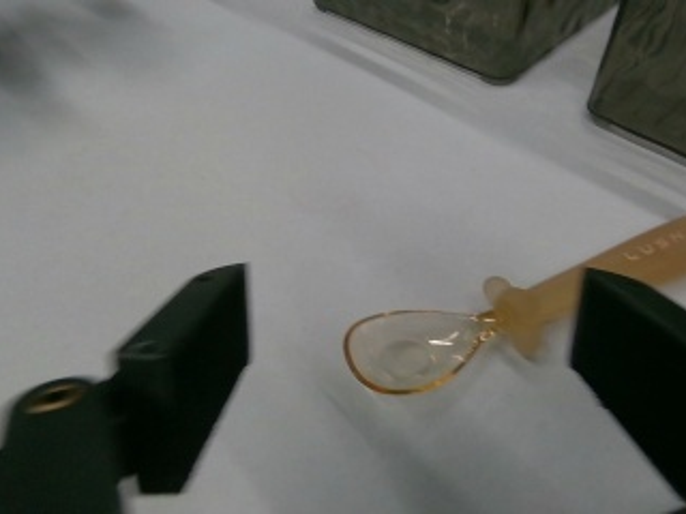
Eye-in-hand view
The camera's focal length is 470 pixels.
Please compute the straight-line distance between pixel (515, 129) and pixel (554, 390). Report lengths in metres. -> Roughly 0.117m.
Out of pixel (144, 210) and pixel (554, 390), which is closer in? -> Pixel (554, 390), I think.
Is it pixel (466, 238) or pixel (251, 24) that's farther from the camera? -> I think pixel (251, 24).
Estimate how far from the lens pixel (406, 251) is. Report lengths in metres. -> Its depth is about 0.171m.
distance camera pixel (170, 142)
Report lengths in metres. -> 0.232m from the camera.
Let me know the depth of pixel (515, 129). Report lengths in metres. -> Roughly 0.200m from the viewpoint.
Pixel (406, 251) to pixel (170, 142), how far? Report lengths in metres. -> Best guess: 0.135m.
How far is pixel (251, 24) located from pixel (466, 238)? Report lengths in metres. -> Looks like 0.211m.
